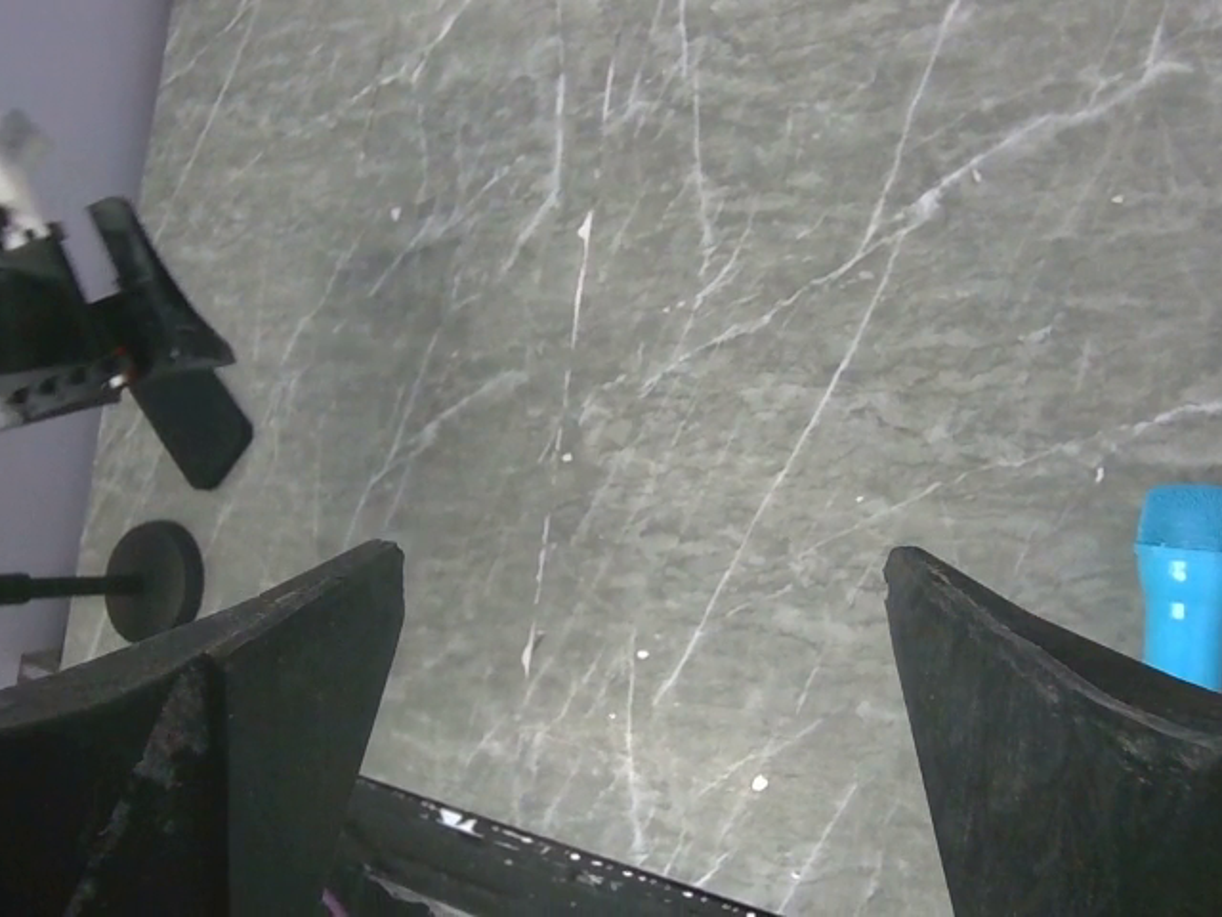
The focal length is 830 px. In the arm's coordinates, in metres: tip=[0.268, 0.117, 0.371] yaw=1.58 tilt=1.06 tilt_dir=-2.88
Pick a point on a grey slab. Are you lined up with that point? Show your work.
Grey slab: at (720, 295)
Spot straight below the gripper: (920, 564)
Gap right in the picture ≈ -0.118 m
Gap up in the picture ≈ 0.174 m
Picture right, in the arm's axes = (cos(yaw), sin(yaw)) = (cos(1.58), sin(1.58)) = (-0.009, 1.000)
Picture up, in the arm's axes = (-sin(yaw), cos(yaw)) = (-1.000, -0.009)
Move = gap right * picture right + gap up * picture up = -0.118 * (-0.009, 1.000) + 0.174 * (-1.000, -0.009) = (-0.173, -0.120) m
Target = tip + move = (0.268, 0.117) + (-0.173, -0.120) = (0.095, -0.003) m
Distance to move = sqrt((-0.173)^2 + (-0.120)^2) = 0.211 m
Lined up (within 0.02 m)? 0.211 >= 0.02, so no
